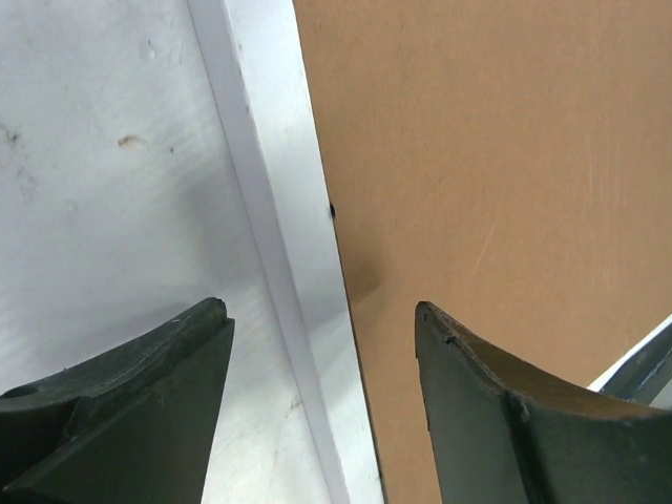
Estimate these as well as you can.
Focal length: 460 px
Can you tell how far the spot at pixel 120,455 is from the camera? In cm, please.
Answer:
7.6 cm
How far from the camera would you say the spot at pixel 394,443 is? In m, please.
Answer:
0.211 m
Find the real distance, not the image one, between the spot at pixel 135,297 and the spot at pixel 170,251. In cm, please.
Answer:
1.8 cm
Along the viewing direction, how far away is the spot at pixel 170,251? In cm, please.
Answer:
14.2 cm
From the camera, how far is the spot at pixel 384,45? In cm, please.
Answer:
13.7 cm
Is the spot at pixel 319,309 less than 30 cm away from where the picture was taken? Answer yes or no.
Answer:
yes
